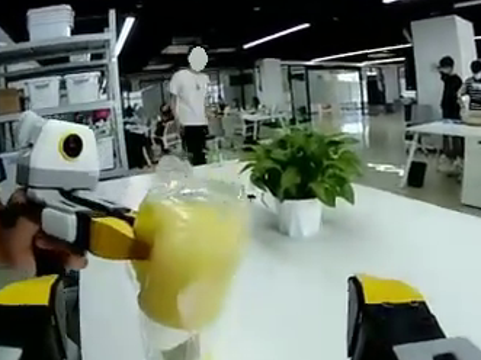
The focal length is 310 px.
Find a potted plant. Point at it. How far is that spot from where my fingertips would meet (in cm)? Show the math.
Where the fingertips would meet: at (232, 272), depth: about 12.8 cm
Potted plant: at (307, 167), depth: about 82.4 cm
Forward = object depth - fingertip depth = 82.4 - 12.8 = 69.6 cm
Right of the fingertips: about 26.8 cm
Down from the fingertips: about 0.0 cm
Total distance = sqrt(forward^2 + right^2 + down^2) = sqrt(69.6^2 + 26.8^2 + 0.0^2) = 74.6 cm
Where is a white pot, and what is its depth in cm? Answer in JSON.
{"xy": [300, 217], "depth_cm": 86.3}
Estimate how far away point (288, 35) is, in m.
5.828
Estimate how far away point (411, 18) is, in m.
4.500
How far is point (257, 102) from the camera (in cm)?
632.2
